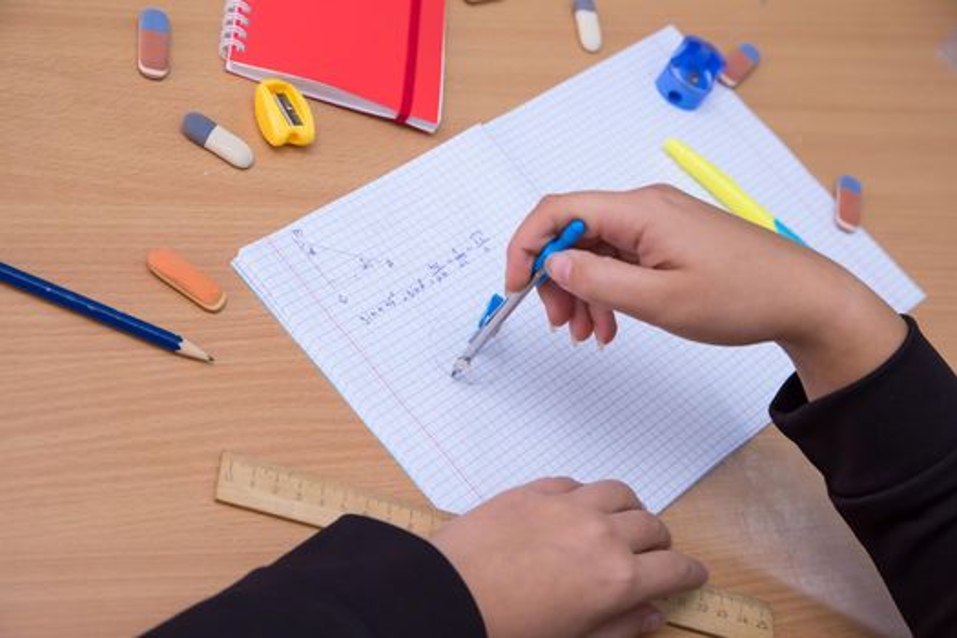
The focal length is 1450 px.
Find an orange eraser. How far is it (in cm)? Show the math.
Pixel: (186, 279)
Edges: (150, 252), (223, 305)
Apparent size = sqrt((223 - 150)^2 + (305 - 252)^2) = 90 px
True size ≈ 4.7 cm
Distance = focal length * true size / apparent size = 1450 * 4.7 / 90 = 75.7 cm
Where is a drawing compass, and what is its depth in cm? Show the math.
Pixel: (513, 299)
Edges: (452, 378), (580, 221)
Apparent size = sqrt((580 - 452)^2 + (378 - 221)^2) = 203 px
True size ≈ 10.8 cm
Distance = focal length * true size / apparent size = 1450 * 10.8 / 203 = 77.1 cm
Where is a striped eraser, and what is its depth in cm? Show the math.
Pixel: (154, 44)
Edges: (152, 8), (154, 79)
Apparent size = sqrt((154 - 152)^2 + (79 - 8)^2) = 71 px
True size ≈ 4.1 cm
Distance = focal length * true size / apparent size = 1450 * 4.1 / 71 = 83.7 cm
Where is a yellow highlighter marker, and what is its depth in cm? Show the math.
Pixel: (726, 190)
Edges: (666, 143), (806, 245)
Apparent size = sqrt((806 - 666)^2 + (245 - 143)^2) = 173 px
True size ≈ 10.9 cm
Distance = focal length * true size / apparent size = 1450 * 10.9 / 173 = 91.4 cm
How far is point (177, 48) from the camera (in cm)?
84.0
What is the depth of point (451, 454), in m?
0.763
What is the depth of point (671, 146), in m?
0.921
